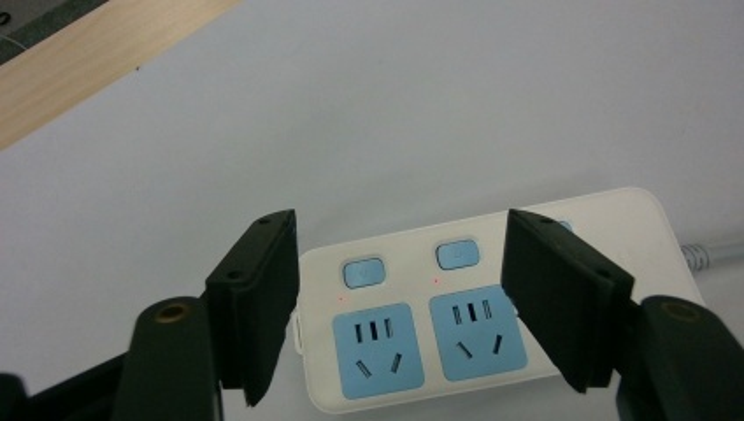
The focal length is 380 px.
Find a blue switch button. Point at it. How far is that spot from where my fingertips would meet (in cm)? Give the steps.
Where the fingertips would meet: pixel (404, 236), depth ≈ 11.4 cm
Blue switch button: pixel (458, 255), depth ≈ 16.6 cm
Forward = object depth - fingertip depth = 16.6 - 11.4 = 5.2 cm
Right of the fingertips ≈ 2.8 cm
Down from the fingertips ≈ 1.2 cm
Distance = √(forward² + right² + down²) = √(5.2² + 2.8² + 1.2²) = 6.0 cm
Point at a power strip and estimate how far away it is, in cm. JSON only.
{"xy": [411, 334], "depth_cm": 15.9}
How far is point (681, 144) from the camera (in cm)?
20.5
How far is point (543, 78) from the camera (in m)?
0.222
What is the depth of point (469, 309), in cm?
15.9
